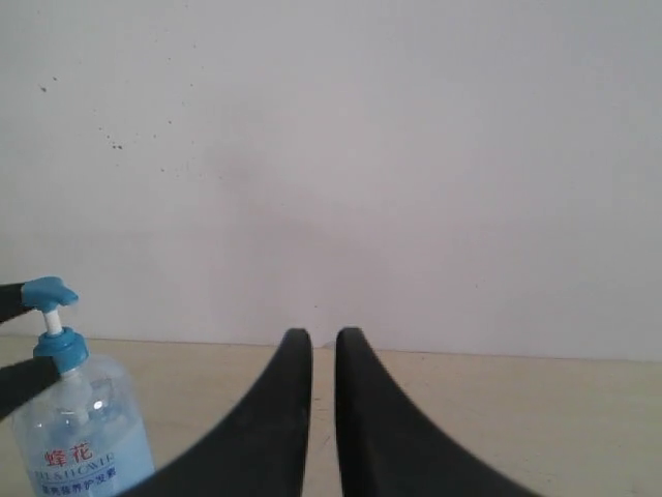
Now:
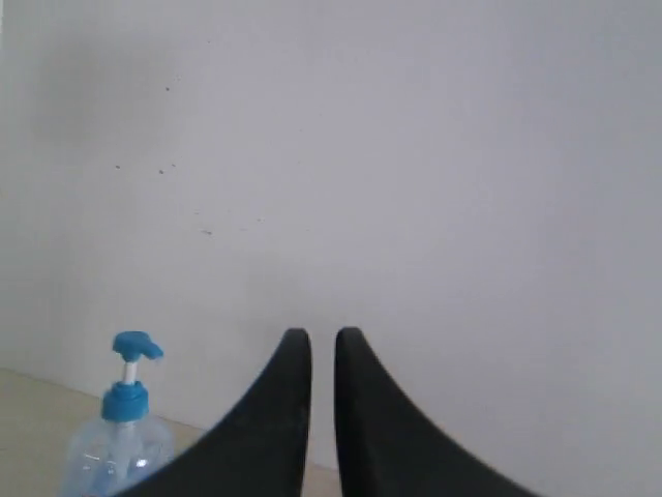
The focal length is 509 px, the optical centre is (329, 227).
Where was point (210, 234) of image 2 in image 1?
[134, 145]
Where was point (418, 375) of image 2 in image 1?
[382, 245]
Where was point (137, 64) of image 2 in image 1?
out of view
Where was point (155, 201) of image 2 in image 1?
[63, 120]
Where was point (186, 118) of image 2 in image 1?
[67, 15]
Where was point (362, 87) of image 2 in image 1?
out of view
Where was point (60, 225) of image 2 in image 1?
out of view
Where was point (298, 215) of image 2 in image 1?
[224, 106]
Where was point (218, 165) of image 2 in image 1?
[120, 64]
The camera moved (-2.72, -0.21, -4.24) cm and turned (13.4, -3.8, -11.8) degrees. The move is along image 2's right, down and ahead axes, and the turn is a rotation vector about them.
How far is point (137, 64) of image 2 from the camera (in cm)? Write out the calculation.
Match in image 1: out of view, so can't triangulate
Estimated depth ≈ 75.9 cm
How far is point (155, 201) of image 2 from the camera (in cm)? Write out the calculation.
Match in image 1: (63, 120)
Lens distortion: small
Without the rotation = (63, 120) rotated by (-13.4, 3.8, 11.8) degrees = (126, 196)
Parallax in x = 126 - 155 = -29 px
Pixels from centre = 126 - 329 = -203 px
Depth = (focal length * move right - pixels from centre * move ahead) / parallax = (509 * (-2.72) - (-203) * (-4.24)) / (-29) = (-1384.48 - 860.72) / (-29) = -2245.2 / (-29) = 77.4 cm
